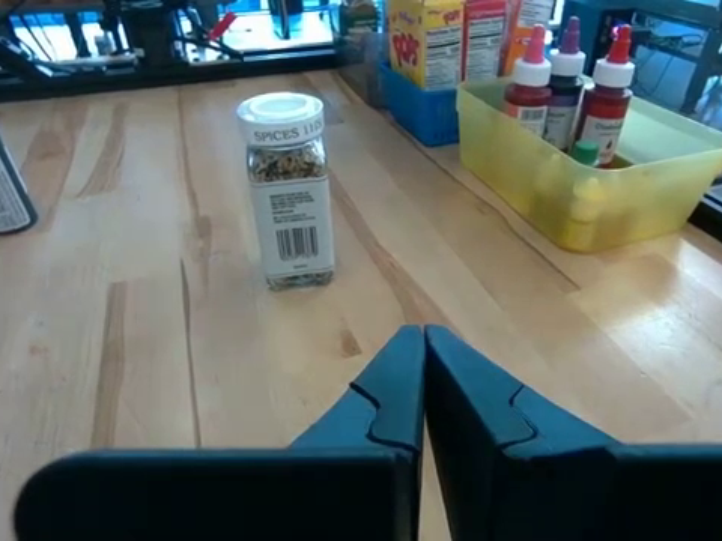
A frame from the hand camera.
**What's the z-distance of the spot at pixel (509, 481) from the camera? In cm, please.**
5.9

